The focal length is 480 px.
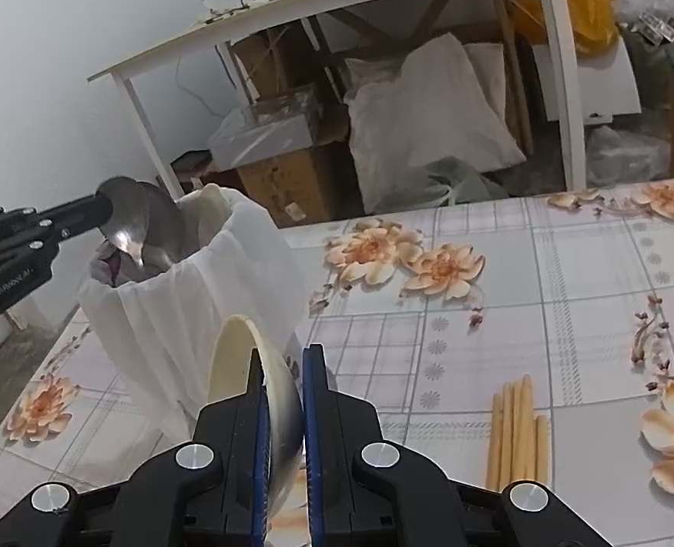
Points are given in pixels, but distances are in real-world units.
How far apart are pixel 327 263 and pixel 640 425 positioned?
32.1 centimetres

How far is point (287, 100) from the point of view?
1379mm

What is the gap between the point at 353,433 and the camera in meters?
0.090

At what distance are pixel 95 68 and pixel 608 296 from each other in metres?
1.918

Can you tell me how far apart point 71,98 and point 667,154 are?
2.067 m

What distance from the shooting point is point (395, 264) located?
1.442ft

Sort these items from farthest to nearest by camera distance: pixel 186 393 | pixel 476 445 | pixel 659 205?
1. pixel 659 205
2. pixel 476 445
3. pixel 186 393

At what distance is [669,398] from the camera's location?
0.799ft

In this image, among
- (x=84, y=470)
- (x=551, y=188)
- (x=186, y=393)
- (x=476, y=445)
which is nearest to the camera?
(x=186, y=393)

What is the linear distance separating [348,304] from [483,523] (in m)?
0.347

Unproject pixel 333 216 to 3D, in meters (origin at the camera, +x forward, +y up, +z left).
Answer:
(1.431, 0.172, 0.011)

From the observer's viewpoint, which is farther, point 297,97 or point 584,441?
point 297,97

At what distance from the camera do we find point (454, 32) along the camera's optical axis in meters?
1.517

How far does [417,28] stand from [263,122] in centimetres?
82.8

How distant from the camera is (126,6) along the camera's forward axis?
170.5 cm

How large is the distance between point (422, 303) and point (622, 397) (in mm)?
183

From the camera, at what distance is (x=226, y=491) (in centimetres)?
7.4

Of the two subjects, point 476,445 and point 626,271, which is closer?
point 476,445

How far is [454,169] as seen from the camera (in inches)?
42.50

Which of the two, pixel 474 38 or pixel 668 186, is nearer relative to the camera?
pixel 668 186

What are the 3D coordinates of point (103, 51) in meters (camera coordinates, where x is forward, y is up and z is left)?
(1.622, 0.911, 0.948)

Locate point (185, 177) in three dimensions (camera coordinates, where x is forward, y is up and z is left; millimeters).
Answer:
(1755, 374, 589)

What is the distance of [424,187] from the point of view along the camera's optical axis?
110.9cm
